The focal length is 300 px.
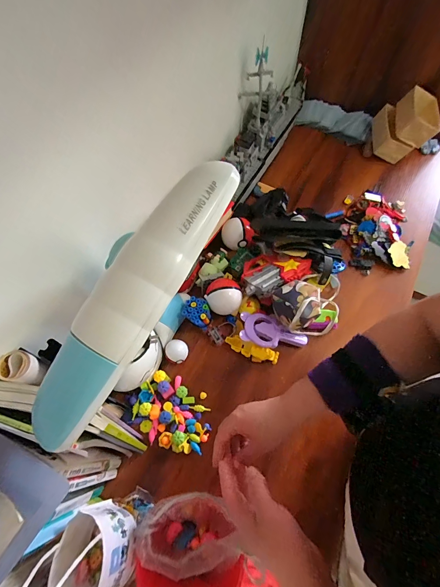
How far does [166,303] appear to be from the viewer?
258mm

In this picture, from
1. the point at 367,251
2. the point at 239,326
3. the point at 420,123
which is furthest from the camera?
the point at 420,123

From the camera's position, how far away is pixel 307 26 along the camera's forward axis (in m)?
0.88

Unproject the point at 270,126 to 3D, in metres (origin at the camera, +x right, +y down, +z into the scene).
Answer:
(0.131, -0.434, 0.783)

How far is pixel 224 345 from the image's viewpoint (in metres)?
0.63

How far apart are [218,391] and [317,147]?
2.558ft

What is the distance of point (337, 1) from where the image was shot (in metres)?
0.70

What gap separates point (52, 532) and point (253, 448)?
26.7 centimetres

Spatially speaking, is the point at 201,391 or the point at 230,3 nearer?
the point at 201,391

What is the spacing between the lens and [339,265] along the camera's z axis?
0.65 meters

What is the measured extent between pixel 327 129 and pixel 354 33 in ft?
0.74

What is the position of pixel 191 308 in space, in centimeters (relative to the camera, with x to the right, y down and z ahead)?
(-5.7, 3.1, 60.4)

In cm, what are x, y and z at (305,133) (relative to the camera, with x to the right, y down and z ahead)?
(25.9, -48.6, 91.3)

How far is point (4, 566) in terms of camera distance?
0.871 feet

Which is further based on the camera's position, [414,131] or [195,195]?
[414,131]

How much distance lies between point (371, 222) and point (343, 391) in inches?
19.04

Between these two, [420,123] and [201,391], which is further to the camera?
[420,123]

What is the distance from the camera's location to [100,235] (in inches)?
37.61

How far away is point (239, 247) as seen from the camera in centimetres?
67.9

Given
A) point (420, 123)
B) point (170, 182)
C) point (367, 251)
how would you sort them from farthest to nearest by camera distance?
1. point (170, 182)
2. point (420, 123)
3. point (367, 251)

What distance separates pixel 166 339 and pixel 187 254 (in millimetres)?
369

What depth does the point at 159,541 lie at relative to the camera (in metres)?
0.43

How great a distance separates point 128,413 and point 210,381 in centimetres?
16.3
